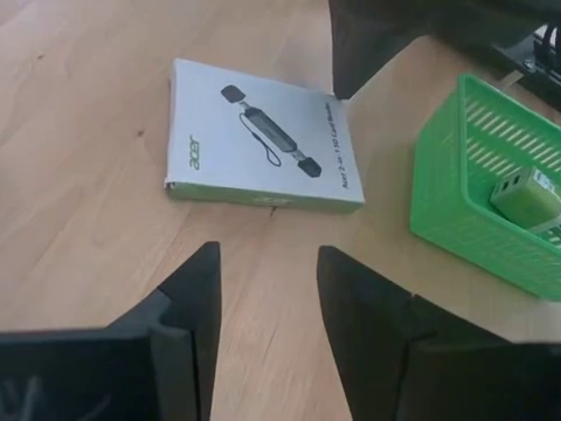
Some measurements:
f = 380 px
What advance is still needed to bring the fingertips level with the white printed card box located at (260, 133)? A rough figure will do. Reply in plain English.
Measured along the approach axis, the fingertips are short of the white printed card box located at (260, 133) by 13 cm.
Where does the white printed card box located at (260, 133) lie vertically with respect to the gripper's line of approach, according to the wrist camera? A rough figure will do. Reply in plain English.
To bring the jaws onto the white printed card box located at (260, 133) vertically in the wrist view, the gripper should travel 2 cm up.
